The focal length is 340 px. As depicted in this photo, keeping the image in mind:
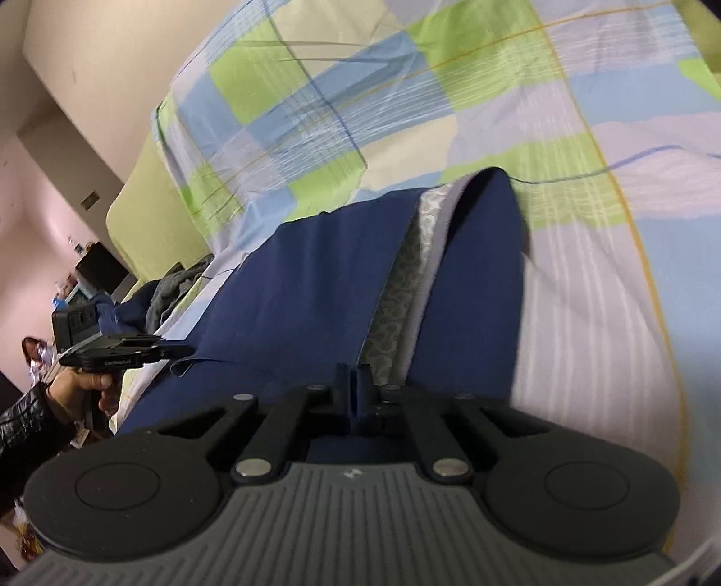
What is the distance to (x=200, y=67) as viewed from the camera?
47.6 centimetres

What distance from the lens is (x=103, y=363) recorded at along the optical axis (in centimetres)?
29.0

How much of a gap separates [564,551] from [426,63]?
0.453 metres

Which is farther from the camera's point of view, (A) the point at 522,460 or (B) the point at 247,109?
(B) the point at 247,109

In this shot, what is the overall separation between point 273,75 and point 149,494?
0.544m

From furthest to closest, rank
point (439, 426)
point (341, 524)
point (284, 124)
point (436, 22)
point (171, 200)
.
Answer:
point (171, 200)
point (284, 124)
point (436, 22)
point (439, 426)
point (341, 524)

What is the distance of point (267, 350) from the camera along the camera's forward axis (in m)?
0.216

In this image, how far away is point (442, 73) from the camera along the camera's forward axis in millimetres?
337

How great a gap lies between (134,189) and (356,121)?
2.768 feet

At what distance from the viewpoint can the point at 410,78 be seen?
360 millimetres

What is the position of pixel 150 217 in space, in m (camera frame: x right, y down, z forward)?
(-0.666, -0.265, 0.912)

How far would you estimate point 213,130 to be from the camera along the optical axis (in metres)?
0.558

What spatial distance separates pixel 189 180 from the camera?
687 millimetres

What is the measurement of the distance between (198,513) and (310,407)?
51 millimetres

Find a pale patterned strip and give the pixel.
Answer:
(405, 288)

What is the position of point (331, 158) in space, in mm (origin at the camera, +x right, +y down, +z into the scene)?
(-41, -219, 490)

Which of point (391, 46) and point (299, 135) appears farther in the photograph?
point (299, 135)

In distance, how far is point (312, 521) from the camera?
4.5 centimetres
